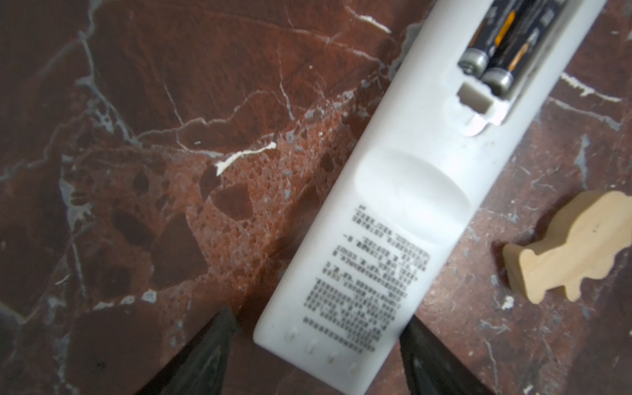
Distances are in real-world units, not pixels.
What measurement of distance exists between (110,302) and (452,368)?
132 millimetres

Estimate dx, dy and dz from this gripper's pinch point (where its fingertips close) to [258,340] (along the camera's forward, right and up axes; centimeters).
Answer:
(-1.2, -2.0, 0.1)

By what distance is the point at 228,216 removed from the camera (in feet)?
0.308

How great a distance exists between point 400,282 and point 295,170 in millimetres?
57

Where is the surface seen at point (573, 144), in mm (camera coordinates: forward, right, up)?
(94, 110, 21)

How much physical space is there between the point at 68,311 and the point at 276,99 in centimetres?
12.4

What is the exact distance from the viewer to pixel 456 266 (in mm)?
97

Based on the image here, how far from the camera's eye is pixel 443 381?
0.062 m

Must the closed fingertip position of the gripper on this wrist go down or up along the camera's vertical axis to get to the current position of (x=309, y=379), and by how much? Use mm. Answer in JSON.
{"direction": "down", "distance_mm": 27}

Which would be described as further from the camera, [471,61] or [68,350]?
[68,350]

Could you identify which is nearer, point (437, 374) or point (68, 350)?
point (437, 374)

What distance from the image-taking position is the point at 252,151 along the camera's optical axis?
0.092 meters

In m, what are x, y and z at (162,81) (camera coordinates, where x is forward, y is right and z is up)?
(0.089, -0.061, 0.043)

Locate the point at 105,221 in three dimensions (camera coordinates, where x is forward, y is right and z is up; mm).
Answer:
(93, -88, -10)

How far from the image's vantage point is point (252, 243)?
95 mm

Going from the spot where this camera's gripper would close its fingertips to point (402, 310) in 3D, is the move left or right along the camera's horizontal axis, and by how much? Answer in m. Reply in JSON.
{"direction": "right", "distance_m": 0.032}

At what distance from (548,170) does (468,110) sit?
0.055 m

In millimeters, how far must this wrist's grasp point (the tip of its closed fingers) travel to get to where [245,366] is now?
37

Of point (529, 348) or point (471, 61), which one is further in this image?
point (529, 348)

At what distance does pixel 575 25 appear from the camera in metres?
0.073

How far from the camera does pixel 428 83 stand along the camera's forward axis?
0.243 feet

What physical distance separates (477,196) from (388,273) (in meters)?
0.040

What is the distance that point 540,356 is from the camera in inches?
4.03

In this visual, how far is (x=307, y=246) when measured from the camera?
0.264 feet

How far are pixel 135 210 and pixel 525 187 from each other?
6.53 inches
